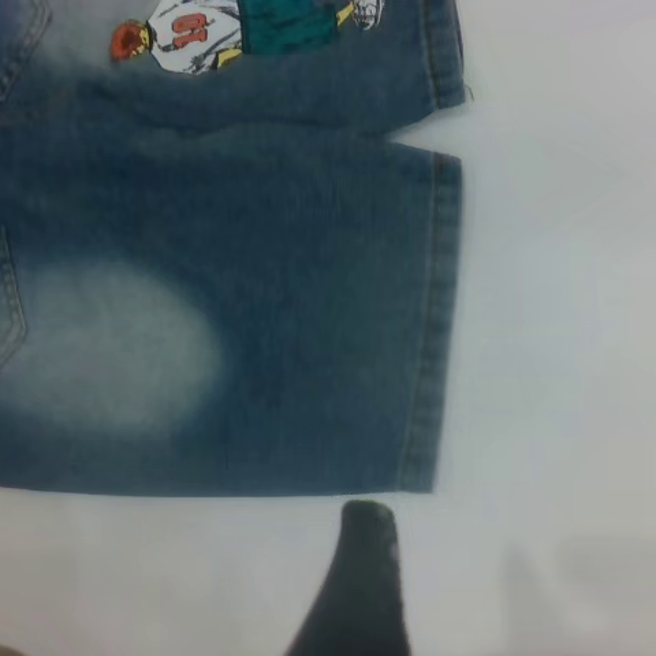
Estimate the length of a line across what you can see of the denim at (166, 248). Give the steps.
Physical span ~ 25.3 cm
Edge pixels: (166, 71), (166, 494)
Span in the image = 494 - 71 = 423 px
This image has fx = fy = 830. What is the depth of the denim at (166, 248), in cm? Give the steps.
Depth = focal length * physical span / span in the image = 830 * 25.3 / 423 = 49.6 cm
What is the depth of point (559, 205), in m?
0.45
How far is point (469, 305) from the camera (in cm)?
44.2
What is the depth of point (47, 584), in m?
0.45
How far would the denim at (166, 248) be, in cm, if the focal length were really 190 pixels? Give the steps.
Depth = focal length * physical span / span in the image = 190 * 25.3 / 423 = 11.4 cm
